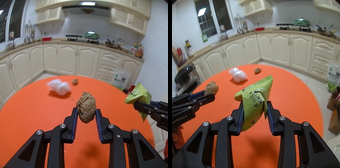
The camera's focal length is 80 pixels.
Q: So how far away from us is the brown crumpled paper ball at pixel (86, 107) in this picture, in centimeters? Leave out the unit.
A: 11.3
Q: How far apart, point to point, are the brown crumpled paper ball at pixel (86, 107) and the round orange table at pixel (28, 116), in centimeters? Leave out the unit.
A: 21.4
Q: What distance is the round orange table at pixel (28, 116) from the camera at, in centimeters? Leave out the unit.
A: 20.2
